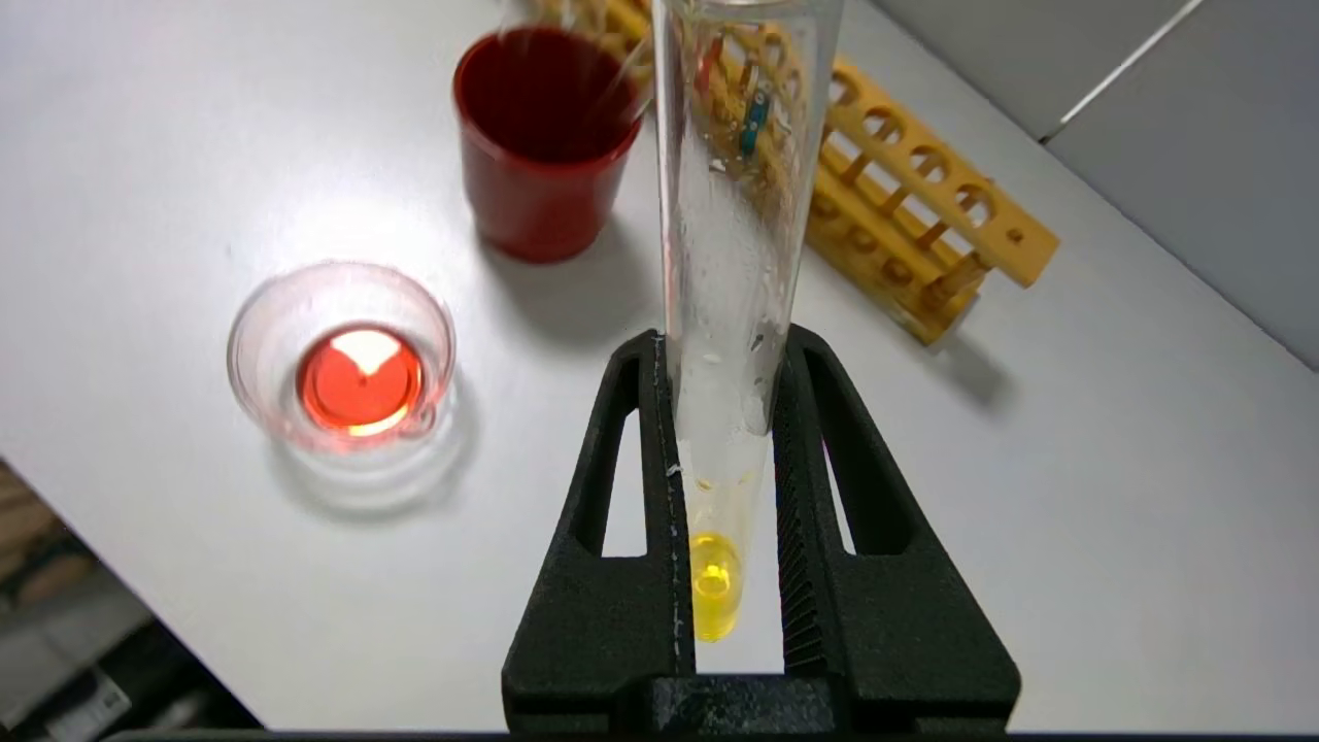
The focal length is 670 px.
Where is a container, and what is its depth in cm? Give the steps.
Position in the image: (342, 355)
Endpoints: (341, 262), (341, 453)
Size in pixels = 453 - 262 = 191 px
True size ~ 8.4 cm
Depth = focal length * true size / size in pixels = 670 * 8.4 / 191 = 29.5 cm
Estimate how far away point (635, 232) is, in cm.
37.8
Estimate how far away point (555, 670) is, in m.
0.08
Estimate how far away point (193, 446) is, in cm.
28.6
